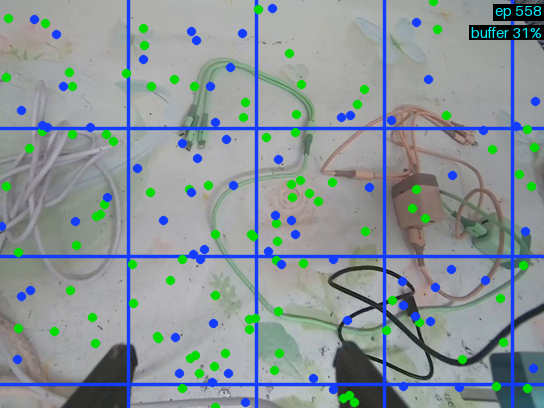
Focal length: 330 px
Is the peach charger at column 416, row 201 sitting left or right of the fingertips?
Right, I think.

